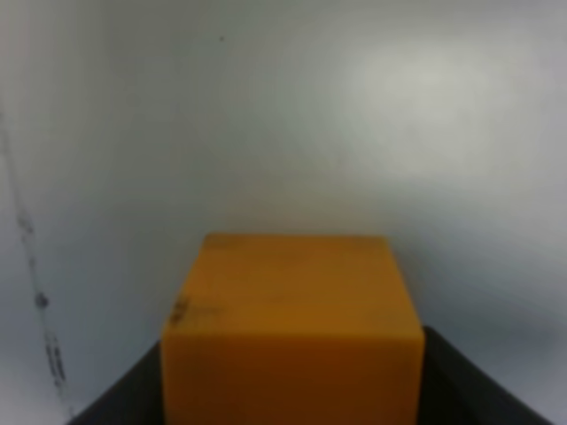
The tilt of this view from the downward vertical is 21°.
